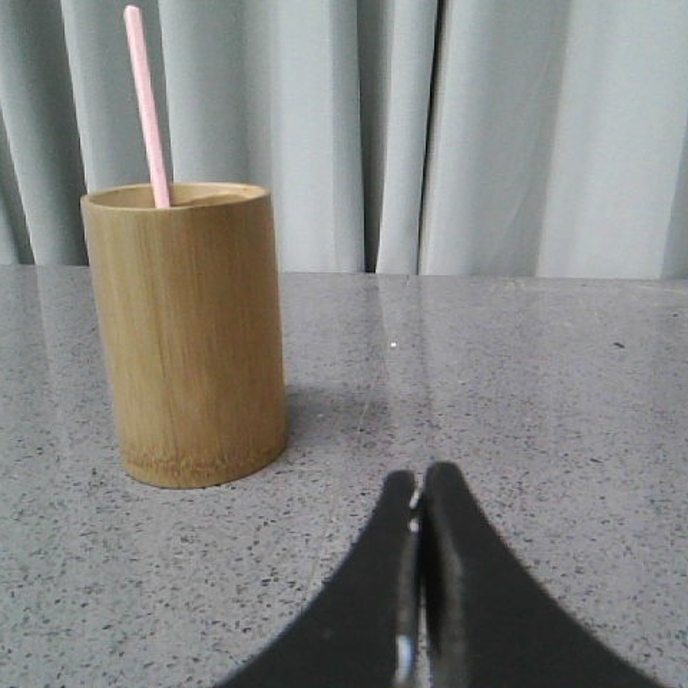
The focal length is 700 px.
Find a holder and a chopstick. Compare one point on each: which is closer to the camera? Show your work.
Holder: at (185, 331), depth ≈ 29.8 cm
Chopstick: at (146, 102), depth ≈ 34.2 cm
Compare the depths: 29.8 < 34.2
Closer to the camera: holder
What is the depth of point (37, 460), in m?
0.347
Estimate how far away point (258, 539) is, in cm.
28.8
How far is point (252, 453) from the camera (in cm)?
33.3
